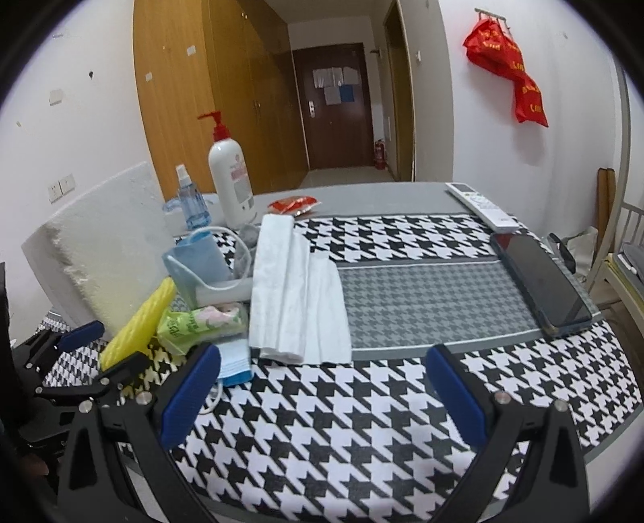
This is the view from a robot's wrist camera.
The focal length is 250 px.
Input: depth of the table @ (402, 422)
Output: Approximately 12.7 cm
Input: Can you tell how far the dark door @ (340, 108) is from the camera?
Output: Approximately 306.5 cm
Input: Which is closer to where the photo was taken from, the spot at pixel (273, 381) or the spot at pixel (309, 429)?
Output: The spot at pixel (309, 429)
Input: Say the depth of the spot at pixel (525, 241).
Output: Approximately 24.1 cm
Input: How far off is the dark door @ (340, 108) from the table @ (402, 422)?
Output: Approximately 389.3 cm
